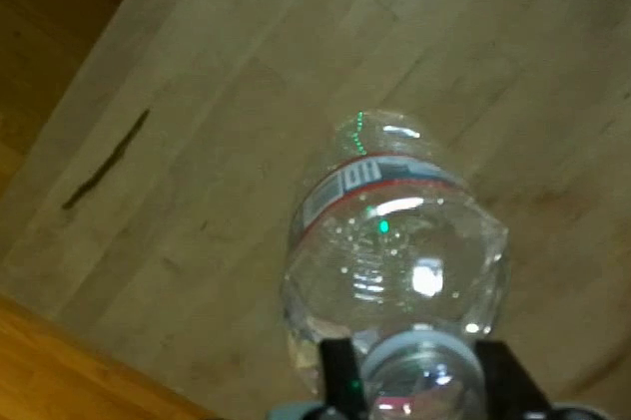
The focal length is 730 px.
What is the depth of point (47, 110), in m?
1.344
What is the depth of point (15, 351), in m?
1.657
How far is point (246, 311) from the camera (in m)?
0.476
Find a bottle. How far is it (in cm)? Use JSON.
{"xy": [393, 284], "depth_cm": 17.8}
